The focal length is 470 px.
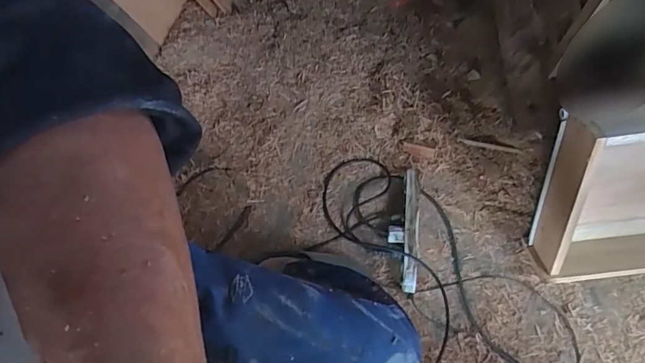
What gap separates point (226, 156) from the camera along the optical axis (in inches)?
43.42

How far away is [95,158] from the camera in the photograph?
0.16m

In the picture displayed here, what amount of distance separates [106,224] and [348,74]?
1012 mm

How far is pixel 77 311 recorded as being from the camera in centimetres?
14.0

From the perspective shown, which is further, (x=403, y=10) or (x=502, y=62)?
(x=403, y=10)

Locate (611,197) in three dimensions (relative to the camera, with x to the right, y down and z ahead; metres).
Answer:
(0.572, 0.031, 0.921)

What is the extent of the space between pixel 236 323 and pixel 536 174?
88.0 cm

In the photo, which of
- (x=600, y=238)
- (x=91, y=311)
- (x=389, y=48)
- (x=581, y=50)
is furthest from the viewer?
(x=389, y=48)

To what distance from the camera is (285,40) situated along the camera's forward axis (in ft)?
3.73

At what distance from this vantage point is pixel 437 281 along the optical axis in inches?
39.98

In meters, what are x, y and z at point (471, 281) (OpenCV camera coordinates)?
(0.327, 0.219, 1.021)

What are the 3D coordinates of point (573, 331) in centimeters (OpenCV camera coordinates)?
(53.4, 31.9, 99.0)

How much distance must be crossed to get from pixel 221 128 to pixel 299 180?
0.778ft

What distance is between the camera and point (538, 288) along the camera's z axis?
3.340ft

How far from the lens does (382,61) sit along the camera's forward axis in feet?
3.65

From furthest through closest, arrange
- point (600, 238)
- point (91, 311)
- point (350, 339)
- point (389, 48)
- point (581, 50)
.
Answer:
point (389, 48), point (600, 238), point (581, 50), point (350, 339), point (91, 311)

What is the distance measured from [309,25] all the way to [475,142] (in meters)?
0.50

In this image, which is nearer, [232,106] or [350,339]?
[350,339]

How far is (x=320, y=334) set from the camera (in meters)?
0.43

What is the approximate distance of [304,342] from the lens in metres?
0.42

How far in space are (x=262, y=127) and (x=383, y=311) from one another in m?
0.72

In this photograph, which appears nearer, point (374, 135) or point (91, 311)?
point (91, 311)

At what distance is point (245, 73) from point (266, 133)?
0.524ft
